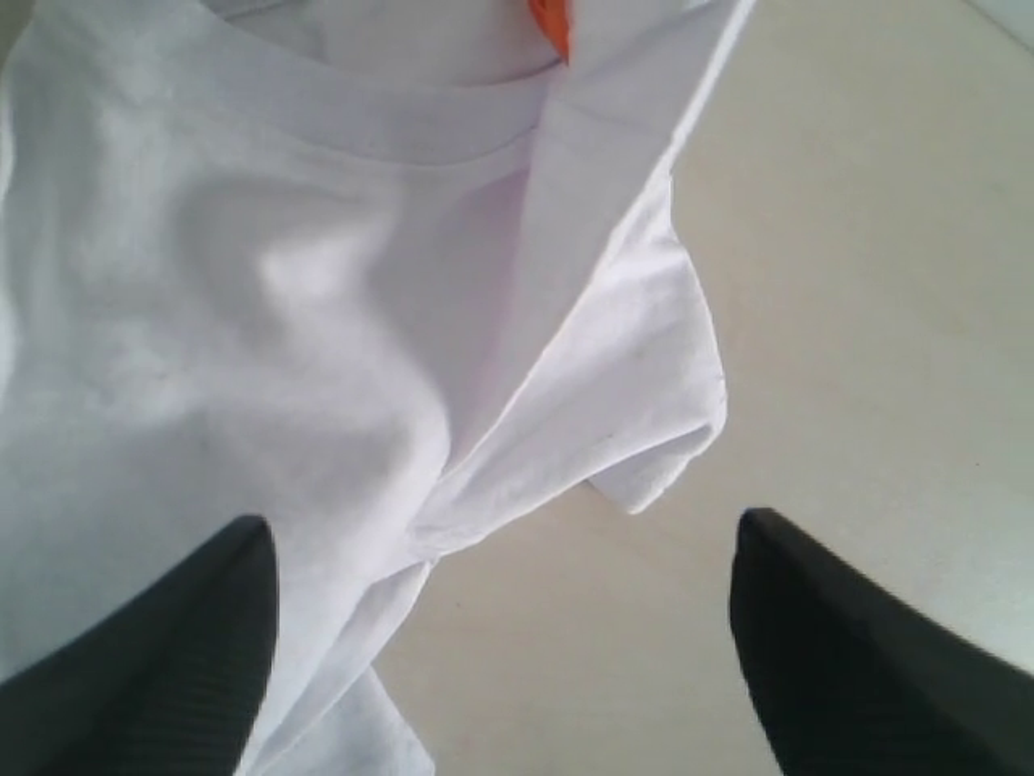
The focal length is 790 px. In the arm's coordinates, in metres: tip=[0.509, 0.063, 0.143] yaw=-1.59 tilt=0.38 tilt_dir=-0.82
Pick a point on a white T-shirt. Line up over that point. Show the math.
White T-shirt: at (364, 299)
Spot straight below the gripper: (381, 409)
Gap right in the picture ≈ -0.006 m
Gap up in the picture ≈ 0.035 m
Picture right, in the arm's axes = (cos(yaw), sin(yaw)) = (cos(-1.59), sin(-1.59)) = (-0.019, -1.000)
Picture up, in the arm's axes = (-sin(yaw), cos(yaw)) = (1.000, -0.019)
Move = gap right × picture right + gap up × picture up = -0.006 × (-0.019, -1.000) + 0.035 × (1.000, -0.019) = (0.035, 0.005) m
New position = tip + move = (0.509, 0.063) + (0.035, 0.005) = (0.544, 0.068) m
Distance to move = √(0.035² + 0.005²) = 0.035 m
Lined up to begin with (within 0.02 m)? 0.035 ≥ 0.02, so no
